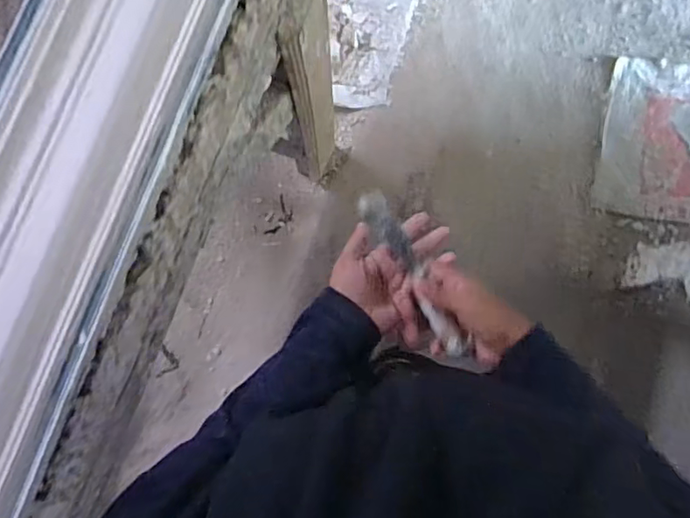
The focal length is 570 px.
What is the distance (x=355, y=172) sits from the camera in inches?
56.33

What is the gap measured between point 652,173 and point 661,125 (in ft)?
0.47

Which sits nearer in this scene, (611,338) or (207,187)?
(207,187)

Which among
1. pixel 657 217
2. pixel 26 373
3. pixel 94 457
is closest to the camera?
pixel 26 373

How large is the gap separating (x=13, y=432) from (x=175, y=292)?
21.1 centimetres

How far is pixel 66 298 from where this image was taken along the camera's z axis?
0.58 m

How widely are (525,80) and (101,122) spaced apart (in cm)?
119.6

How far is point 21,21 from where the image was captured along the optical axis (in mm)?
605

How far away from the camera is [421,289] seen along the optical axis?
517 mm

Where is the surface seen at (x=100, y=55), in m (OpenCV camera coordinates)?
(-0.254, -0.213, 0.602)

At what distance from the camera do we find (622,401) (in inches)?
55.41

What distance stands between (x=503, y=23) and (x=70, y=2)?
118.8 cm

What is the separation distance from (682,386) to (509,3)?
3.562 feet

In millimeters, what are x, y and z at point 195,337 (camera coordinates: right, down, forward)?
(-369, 193, 1444)

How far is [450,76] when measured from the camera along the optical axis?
4.803ft

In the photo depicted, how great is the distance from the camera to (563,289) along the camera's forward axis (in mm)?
1450

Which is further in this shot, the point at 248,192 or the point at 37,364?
the point at 248,192

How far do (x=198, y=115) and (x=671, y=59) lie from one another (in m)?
1.42

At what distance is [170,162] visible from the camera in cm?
60.2

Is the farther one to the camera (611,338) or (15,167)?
(611,338)

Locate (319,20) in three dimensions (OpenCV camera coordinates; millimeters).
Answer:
(-35, -333, 784)

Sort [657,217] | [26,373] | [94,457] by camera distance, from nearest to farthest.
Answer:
[26,373], [94,457], [657,217]

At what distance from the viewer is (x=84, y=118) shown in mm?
593
